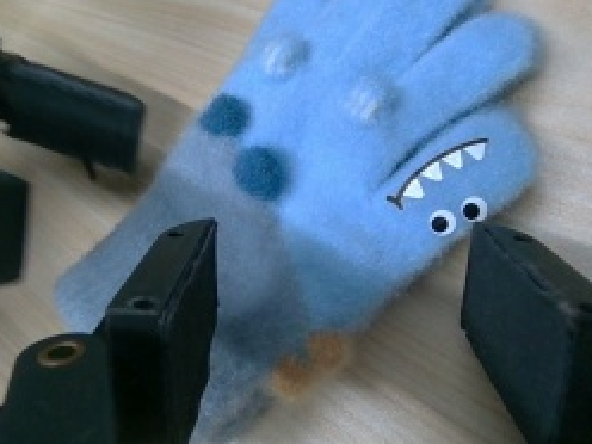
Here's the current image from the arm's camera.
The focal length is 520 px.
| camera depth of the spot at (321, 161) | 12.9 centimetres. |
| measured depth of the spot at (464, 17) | 13.2 centimetres. |
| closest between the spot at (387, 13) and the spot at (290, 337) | The spot at (290, 337). |
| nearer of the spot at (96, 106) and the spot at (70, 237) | The spot at (96, 106). |
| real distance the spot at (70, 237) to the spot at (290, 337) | 10.5 centimetres. |
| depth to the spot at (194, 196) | 13.4 centimetres. |
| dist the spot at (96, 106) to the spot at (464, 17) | 10.4 centimetres. |
